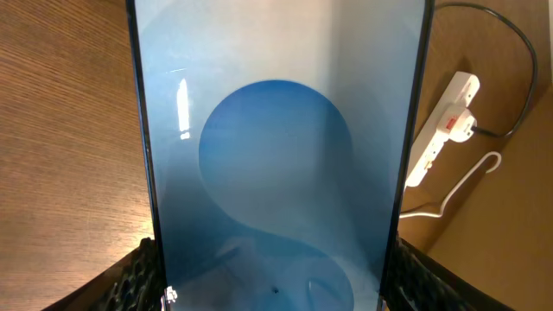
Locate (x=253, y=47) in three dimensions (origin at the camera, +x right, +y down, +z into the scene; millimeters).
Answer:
(-6, -27, 71)

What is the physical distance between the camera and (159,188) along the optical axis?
0.08 meters

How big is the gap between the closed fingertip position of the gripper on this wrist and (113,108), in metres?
0.19

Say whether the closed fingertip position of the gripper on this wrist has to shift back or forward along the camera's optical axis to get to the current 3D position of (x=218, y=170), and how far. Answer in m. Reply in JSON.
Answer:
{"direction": "back", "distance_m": 0.017}

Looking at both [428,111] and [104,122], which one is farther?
[428,111]

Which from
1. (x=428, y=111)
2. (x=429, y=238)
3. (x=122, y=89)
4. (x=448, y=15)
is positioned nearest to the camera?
(x=122, y=89)

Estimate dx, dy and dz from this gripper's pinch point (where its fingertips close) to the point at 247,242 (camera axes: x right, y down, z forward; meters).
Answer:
(-0.008, -0.007, -0.010)

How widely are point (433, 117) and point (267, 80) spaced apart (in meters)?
0.48

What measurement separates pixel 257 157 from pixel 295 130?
0.01 meters

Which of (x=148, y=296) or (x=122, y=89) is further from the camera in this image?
(x=122, y=89)

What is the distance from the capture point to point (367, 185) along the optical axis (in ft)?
0.28

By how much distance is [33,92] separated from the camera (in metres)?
0.19

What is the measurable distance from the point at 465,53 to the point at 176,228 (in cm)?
52.9

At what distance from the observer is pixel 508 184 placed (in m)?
0.74

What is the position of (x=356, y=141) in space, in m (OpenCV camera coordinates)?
(0.023, -0.004, 0.080)

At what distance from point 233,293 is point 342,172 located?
0.05 metres

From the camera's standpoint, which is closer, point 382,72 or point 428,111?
point 382,72

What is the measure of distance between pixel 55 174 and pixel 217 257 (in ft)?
0.66

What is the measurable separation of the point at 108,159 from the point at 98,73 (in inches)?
2.75

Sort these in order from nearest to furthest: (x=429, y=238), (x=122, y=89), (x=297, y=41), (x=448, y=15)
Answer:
(x=297, y=41) < (x=122, y=89) < (x=448, y=15) < (x=429, y=238)

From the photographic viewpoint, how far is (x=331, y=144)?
0.08 metres

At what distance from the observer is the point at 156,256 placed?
86mm

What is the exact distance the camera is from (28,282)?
0.790 feet

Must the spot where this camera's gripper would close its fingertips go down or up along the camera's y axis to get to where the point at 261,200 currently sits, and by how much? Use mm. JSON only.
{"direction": "up", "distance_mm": 21}

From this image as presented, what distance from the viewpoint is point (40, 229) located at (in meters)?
0.23

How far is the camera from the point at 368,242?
0.09 metres

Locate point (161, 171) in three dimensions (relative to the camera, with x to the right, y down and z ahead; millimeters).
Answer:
(-32, 4, 78)
